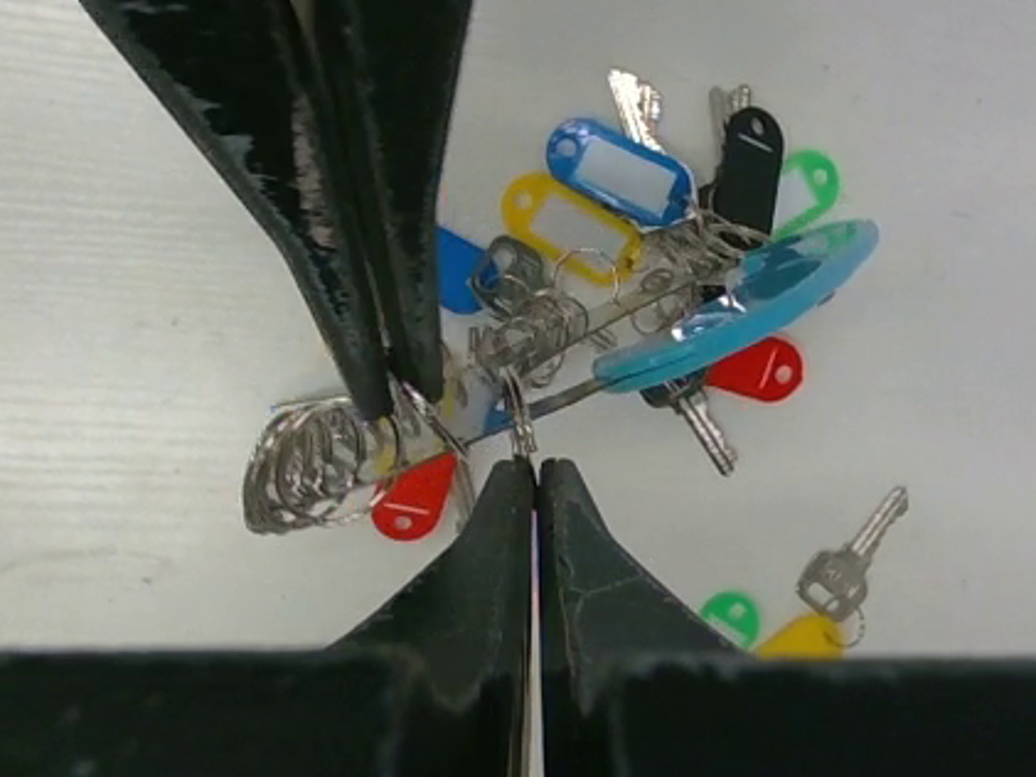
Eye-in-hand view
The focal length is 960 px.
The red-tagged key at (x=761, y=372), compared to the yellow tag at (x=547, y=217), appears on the right side in the image.
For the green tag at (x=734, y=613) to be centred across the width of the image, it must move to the left.
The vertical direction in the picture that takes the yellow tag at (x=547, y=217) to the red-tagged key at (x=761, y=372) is down.
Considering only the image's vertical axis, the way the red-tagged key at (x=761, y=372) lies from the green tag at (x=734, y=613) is up.
